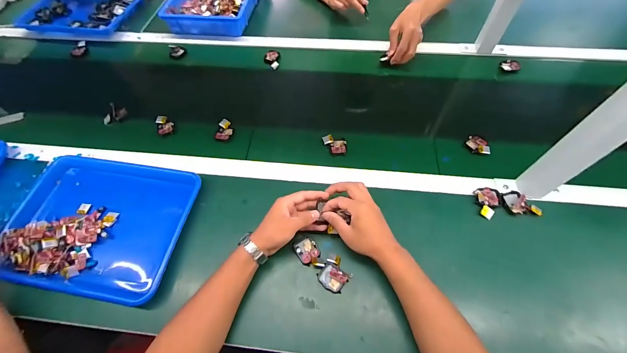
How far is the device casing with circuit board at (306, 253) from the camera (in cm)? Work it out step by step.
Endpoints: (300, 238), (314, 264)
Actual span ≈ 5.3 cm
Span in the image = √((314 − 300)² + (264 − 238)²) = 30 px
Focal length ≈ 280 px
Depth = focal length × actual span / span in the image = 280 × 5.3 / 30 = 49.5 cm
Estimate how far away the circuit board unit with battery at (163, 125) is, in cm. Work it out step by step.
Endpoints: (164, 115), (164, 135)
Actual span ≈ 4.8 cm
Span in the image = 135 − 115 = 20 px
Depth = focal length × actual span / span in the image = 280 × 4.8 / 20 = 67.2 cm
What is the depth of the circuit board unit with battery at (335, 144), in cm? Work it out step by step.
Endpoints: (322, 142), (347, 142)
Actual span ≈ 5.4 cm
Span in the image = 347 − 322 = 25 px
Depth = focal length × actual span / span in the image = 280 × 5.4 / 25 = 60.5 cm
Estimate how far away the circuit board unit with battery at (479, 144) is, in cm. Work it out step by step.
Endpoints: (464, 143), (489, 146)
Actual span ≈ 5.5 cm
Span in the image = √((489 − 464)² + (146 − 143)²) = 25 px
Depth = focal length × actual span / span in the image = 280 × 5.5 / 25 = 61.6 cm
